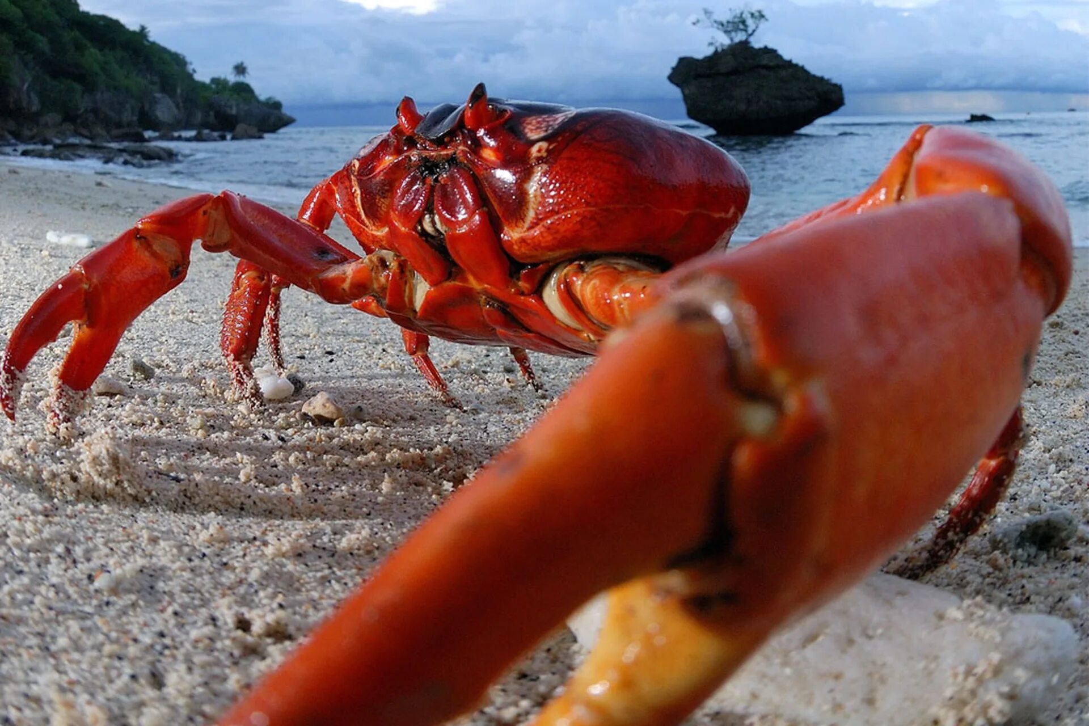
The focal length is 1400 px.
What's the 3D distance the small pebble @ (1037, 534) to the crab shell @ (532, 198)?
Answer:
13.0 centimetres
camera to the crab shell distance pls
Answer:
30.4 centimetres
Can you estimate how long the small pebble @ (1037, 534) is?
Answer:
1.9 centimetres
